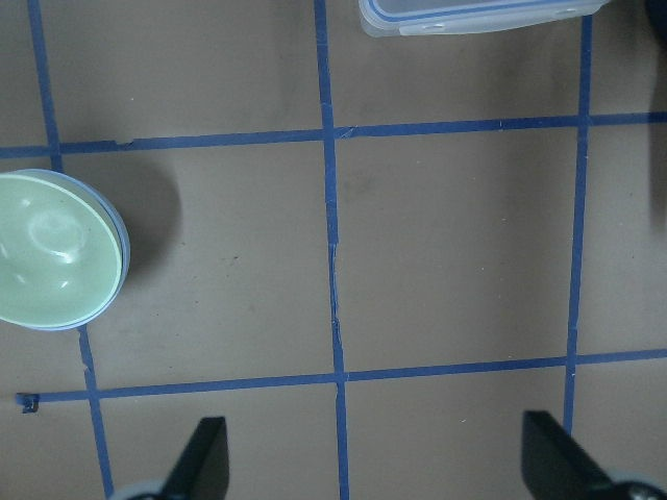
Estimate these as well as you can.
| TCP line-up move for the green bowl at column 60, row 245 | left: 25.9 cm, then up: 3.1 cm |
| the green bowl along-axis offset from the jaw tips | 27.8 cm |
